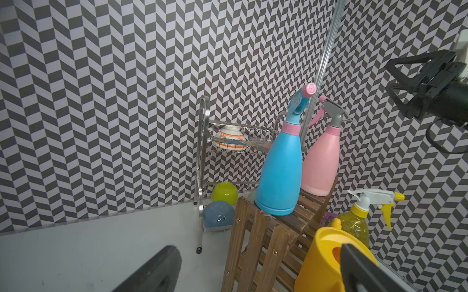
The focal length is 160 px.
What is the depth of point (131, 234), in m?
0.502
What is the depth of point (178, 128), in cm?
59.5
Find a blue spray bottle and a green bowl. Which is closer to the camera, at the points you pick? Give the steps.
Blue spray bottle: pixel (277, 194), depth ≈ 27.4 cm
Green bowl: pixel (225, 191), depth ≈ 64.7 cm
Compare the depths: 27.4 < 64.7
Closer to the camera: blue spray bottle
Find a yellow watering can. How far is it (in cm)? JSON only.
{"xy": [319, 277], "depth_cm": 23.7}
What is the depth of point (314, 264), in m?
0.245
